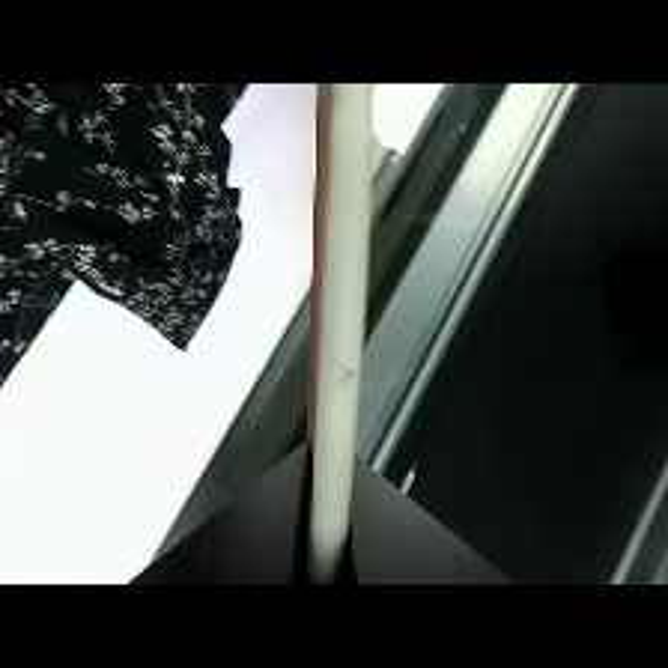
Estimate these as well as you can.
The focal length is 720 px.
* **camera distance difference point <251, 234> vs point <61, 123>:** 5.4 centimetres
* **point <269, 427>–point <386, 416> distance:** 6.2 centimetres
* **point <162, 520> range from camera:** 35.1 centimetres
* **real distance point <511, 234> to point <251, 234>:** 14.9 centimetres
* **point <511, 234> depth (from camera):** 40.9 centimetres
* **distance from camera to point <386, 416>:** 38.0 centimetres
